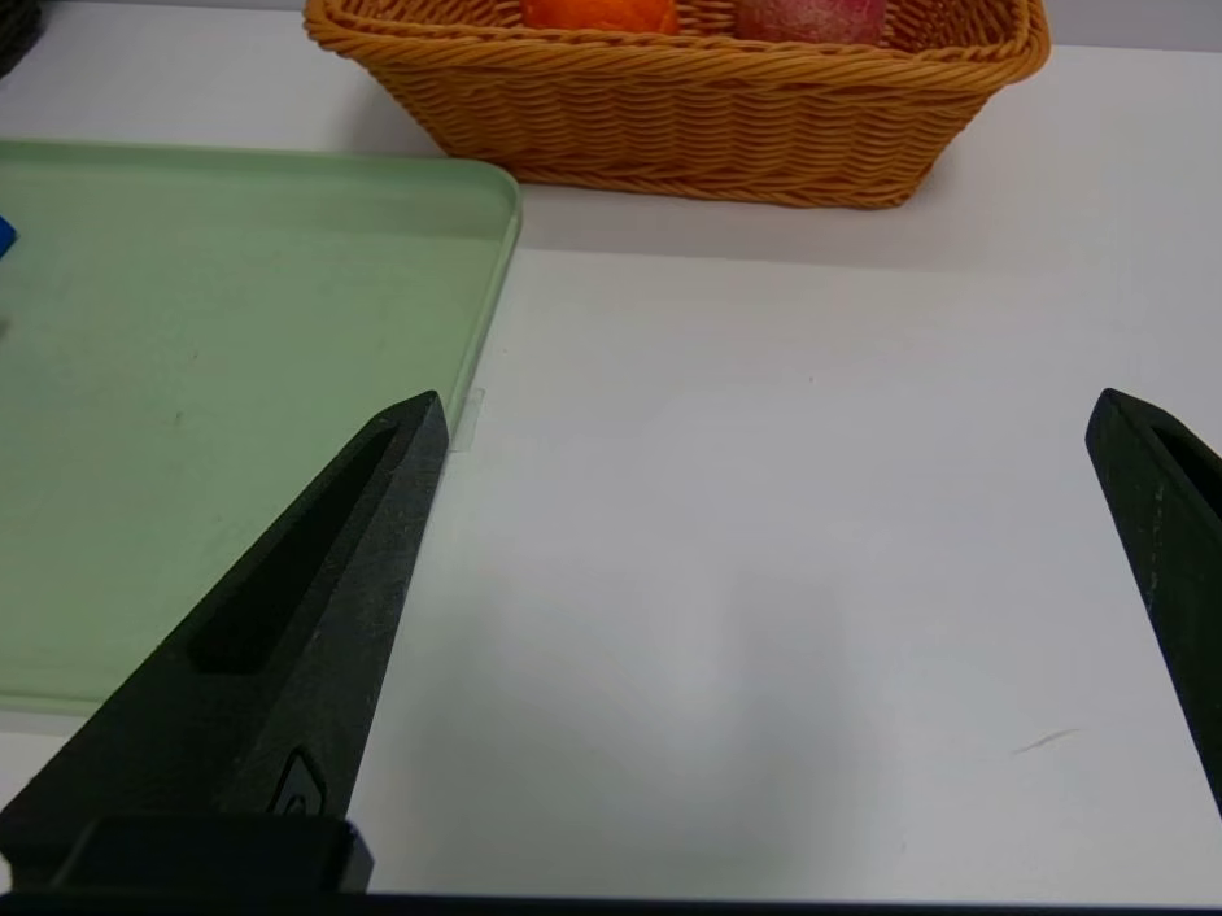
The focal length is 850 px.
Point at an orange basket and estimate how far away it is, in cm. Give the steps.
Location: (711, 116)
Opposite edges: (392, 95), (990, 95)
Span in pixels = 990 - 392 = 598 px
True span ≈ 24.3 cm
Depth = focal length · true span / span in pixels = 850 · 24.3 / 598 = 34.5 cm
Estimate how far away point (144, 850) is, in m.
0.060
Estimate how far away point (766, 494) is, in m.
0.296
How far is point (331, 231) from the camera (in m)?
0.379
